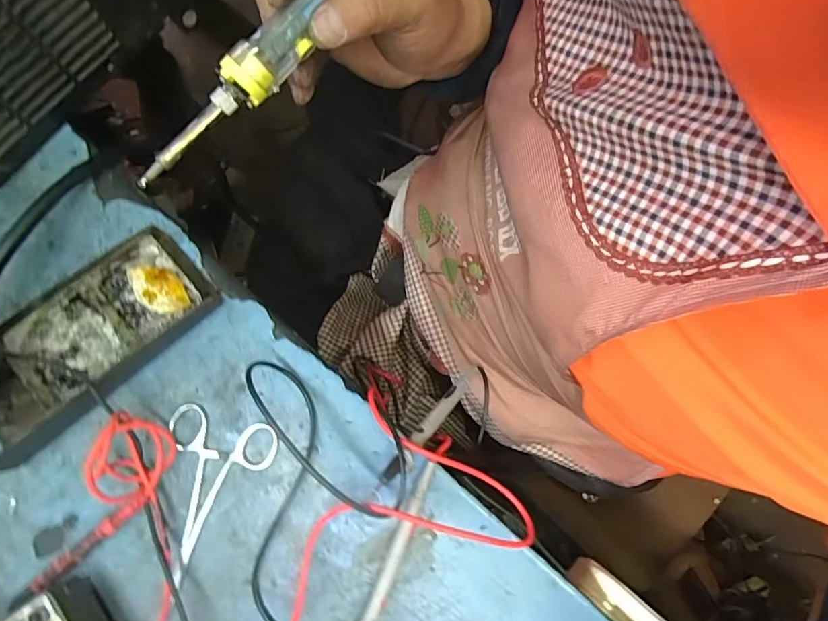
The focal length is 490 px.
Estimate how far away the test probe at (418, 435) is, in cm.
33.4
